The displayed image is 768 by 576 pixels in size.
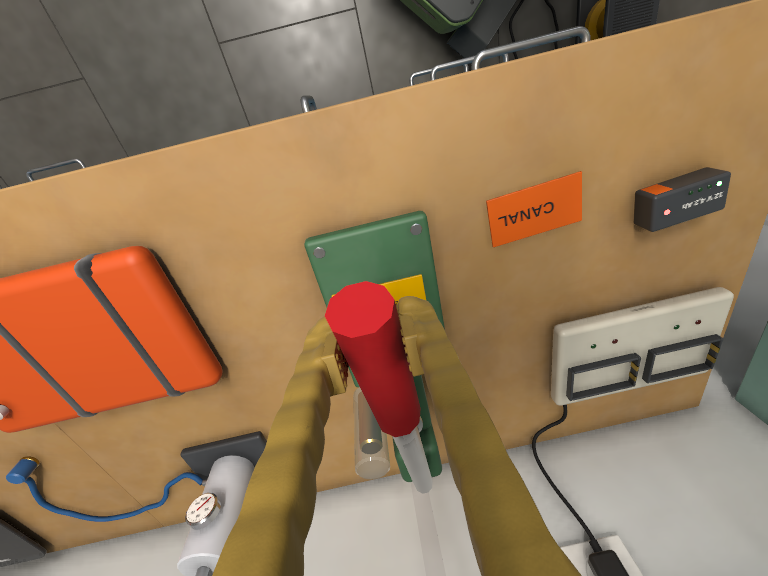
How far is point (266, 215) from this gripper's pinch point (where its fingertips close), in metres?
0.260

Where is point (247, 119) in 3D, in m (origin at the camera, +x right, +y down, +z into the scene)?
(-0.436, -0.538, 1.102)

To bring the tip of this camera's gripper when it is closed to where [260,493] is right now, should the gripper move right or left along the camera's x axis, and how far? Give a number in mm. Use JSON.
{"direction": "left", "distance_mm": 22}

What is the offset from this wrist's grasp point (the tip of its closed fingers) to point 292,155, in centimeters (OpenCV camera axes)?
(-8.8, -15.6, 17.8)

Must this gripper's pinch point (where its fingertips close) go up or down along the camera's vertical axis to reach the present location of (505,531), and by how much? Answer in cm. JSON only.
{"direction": "down", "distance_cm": 1.9}

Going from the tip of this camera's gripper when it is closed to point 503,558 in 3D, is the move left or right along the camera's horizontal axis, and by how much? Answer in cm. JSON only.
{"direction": "right", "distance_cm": 2.4}

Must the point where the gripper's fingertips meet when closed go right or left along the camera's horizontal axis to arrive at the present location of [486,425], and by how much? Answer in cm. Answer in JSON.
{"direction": "right", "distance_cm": 2.9}

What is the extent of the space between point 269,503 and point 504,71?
38.9 centimetres

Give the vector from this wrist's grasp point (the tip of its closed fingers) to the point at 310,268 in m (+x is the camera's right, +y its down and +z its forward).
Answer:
(-0.083, -0.045, 0.241)

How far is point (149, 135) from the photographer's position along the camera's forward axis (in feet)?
3.595

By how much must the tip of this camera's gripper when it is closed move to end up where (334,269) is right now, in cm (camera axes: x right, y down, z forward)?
(-5.1, -4.3, 22.3)

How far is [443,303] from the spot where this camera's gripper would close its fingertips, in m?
0.296

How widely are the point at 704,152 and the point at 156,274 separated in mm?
625

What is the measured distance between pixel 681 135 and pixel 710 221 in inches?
5.19

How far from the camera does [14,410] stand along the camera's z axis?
0.430 metres

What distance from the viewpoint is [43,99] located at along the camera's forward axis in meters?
1.024

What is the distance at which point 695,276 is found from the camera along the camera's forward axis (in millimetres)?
475

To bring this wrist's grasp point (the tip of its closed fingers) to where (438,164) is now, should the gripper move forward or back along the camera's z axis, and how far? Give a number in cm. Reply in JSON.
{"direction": "forward", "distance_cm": 19.6}

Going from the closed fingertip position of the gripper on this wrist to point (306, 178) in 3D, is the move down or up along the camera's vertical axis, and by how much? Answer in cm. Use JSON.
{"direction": "up", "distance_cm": 13.7}

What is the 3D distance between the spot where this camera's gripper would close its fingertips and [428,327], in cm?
4.0
